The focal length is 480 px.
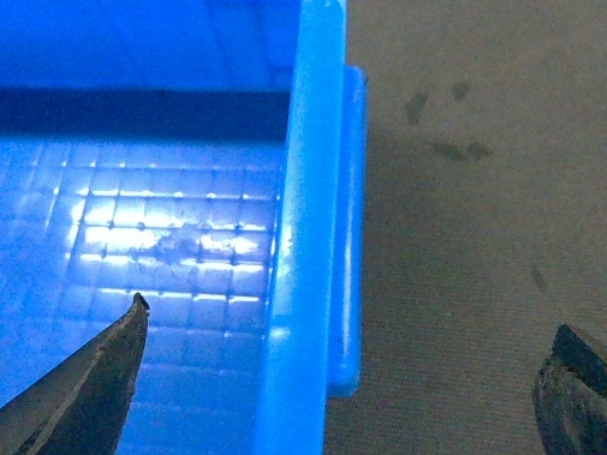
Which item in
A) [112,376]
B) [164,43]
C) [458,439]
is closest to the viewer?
[112,376]

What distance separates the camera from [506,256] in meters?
0.288

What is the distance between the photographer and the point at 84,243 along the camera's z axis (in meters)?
0.298

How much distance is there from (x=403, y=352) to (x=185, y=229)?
0.483 feet

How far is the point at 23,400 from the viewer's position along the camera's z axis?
0.074m

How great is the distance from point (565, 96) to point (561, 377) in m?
0.295

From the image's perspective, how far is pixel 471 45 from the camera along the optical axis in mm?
356

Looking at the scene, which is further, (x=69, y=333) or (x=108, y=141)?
(x=108, y=141)

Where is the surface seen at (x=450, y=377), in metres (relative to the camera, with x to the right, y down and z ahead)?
(0.078, 0.081, 0.262)

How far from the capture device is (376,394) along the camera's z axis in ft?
0.858

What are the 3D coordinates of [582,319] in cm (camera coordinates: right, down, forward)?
(15.4, 5.1, 27.0)

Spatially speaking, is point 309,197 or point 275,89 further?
point 275,89

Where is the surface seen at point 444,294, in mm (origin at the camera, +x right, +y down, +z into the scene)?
(81, 39, 281)

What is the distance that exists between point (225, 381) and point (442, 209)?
0.165 meters

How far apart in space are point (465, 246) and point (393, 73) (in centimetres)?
14.1

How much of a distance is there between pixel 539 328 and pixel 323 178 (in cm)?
20.7

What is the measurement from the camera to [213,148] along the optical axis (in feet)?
1.043

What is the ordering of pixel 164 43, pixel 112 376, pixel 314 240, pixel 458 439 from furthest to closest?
pixel 164 43
pixel 458 439
pixel 314 240
pixel 112 376

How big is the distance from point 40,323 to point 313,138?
234mm

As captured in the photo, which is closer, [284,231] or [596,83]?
[284,231]

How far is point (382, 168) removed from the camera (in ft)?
1.043

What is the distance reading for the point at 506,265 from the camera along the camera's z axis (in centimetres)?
28.5

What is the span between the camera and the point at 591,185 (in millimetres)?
303
